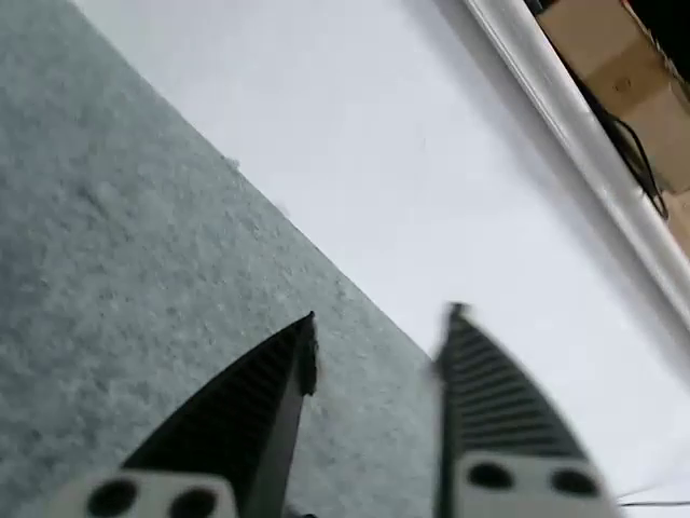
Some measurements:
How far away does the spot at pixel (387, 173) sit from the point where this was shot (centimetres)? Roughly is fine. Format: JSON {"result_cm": 46}
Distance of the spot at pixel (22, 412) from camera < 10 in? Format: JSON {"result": true}
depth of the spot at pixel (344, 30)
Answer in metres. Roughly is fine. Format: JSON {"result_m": 0.40}
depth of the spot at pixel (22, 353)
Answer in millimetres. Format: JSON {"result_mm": 203}
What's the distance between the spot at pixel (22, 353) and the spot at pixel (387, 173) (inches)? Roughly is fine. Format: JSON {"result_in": 13}
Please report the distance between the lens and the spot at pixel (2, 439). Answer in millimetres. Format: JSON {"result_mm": 179}
